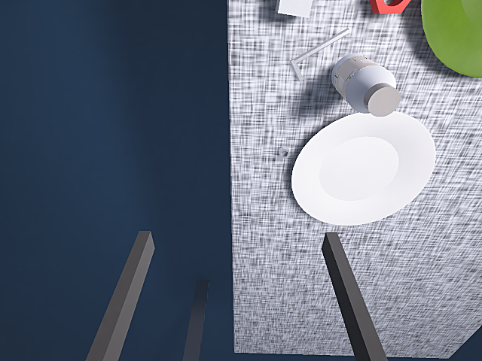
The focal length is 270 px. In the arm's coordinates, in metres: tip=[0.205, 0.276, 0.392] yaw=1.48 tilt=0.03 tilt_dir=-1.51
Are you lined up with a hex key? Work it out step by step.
Hex key: at (315, 50)
Spot straight below the gripper: (245, 63)
Gap right in the image ≈ 0.084 m
Gap up in the image ≈ 0.018 m
Image right, in the arm's axes = (cos(yaw), sin(yaw)) = (cos(1.48), sin(1.48)) = (0.091, 0.996)
Image up, in the arm's axes = (-sin(yaw), cos(yaw)) = (-0.996, 0.091)
Move = gap right × image right + gap up × image up = 0.084 × (0.091, 0.996) + 0.018 × (-0.996, 0.091) = (-0.010, 0.085) m
Target = tip + move = (0.205, 0.276) + (-0.010, 0.085) = (0.195, 0.361) m
Length of the move = √((-0.010)² + 0.085²) = 0.086 m
Lined up (within 0.02 m)? 0.086 ≥ 0.02, so no
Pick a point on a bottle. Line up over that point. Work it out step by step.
Bottle: at (366, 85)
Spot straight below the gripper: (245, 63)
Gap right in the image ≈ 0.121 m
Gap up in the image ≈ 0.000 m
Image right, in the arm's axes = (cos(yaw), sin(yaw)) = (cos(1.48), sin(1.48)) = (0.091, 0.996)
Image up, in the arm's axes = (-sin(yaw), cos(yaw)) = (-0.996, 0.091)
Move = gap right × image right + gap up × image up = 0.121 × (0.091, 0.996) + 0.000 × (-0.996, 0.091) = (0.011, 0.121) m
Target = tip + move = (0.205, 0.276) + (0.011, 0.121) = (0.216, 0.397) m
Length of the move = √(0.011² + 0.121²) = 0.121 m
Lined up to begin with (within 0.02 m)? 0.121 ≥ 0.02, so no
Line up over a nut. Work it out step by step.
Nut: at (286, 154)
Spot straight below the gripper: (245, 63)
Gap right in the image ≈ 0.065 m
Gap up in the image ≈ -0.129 m
Image right, in the arm's axes = (cos(yaw), sin(yaw)) = (cos(1.48), sin(1.48)) = (0.091, 0.996)
Image up, in the arm's axes = (-sin(yaw), cos(yaw)) = (-0.996, 0.091)
Move = gap right × image right + gap up × image up = 0.065 × (0.091, 0.996) + (-0.129) × (-0.996, 0.091) = (0.134, 0.053) m
Target = tip + move = (0.205, 0.276) + (0.134, 0.053) = (0.339, 0.329) m
Length of the move = √(0.134² + 0.053²) = 0.144 m
Lined up to begin with (within 0.02 m)? 0.144 ≥ 0.02, so no
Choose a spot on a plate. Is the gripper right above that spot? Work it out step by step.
Plate: at (363, 168)
Spot straight below the gripper: (245, 63)
Gap right in the image ≈ 0.186 m
Gap up in the image ≈ -0.151 m
Image right, in the arm's axes = (cos(yaw), sin(yaw)) = (cos(1.48), sin(1.48)) = (0.091, 0.996)
Image up, in the arm's axes = (-sin(yaw), cos(yaw)) = (-0.996, 0.091)
Move = gap right × image right + gap up × image up = 0.186 × (0.091, 0.996) + (-0.151) × (-0.996, 0.091) = (0.167, 0.172) m
Target = tip + move = (0.205, 0.276) + (0.167, 0.172) = (0.372, 0.448) m
Length of the move = √(0.167² + 0.172²) = 0.240 m
Lined up (within 0.02 m)? 0.240 ≥ 0.02, so no
